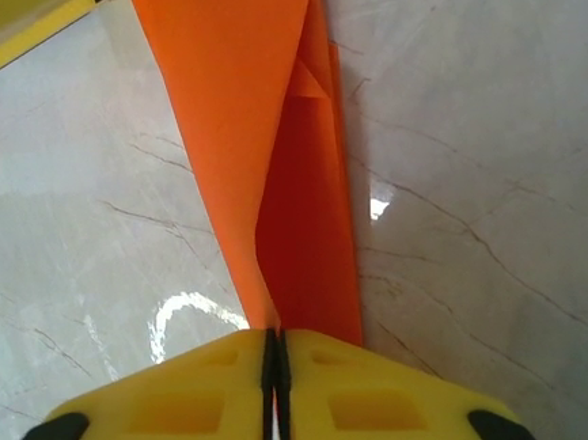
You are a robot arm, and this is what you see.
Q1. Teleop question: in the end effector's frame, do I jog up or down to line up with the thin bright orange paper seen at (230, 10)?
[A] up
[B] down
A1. A

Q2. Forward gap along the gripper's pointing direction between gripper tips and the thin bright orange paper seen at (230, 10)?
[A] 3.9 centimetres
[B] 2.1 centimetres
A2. B

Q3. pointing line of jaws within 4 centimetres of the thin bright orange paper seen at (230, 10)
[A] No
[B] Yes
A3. A

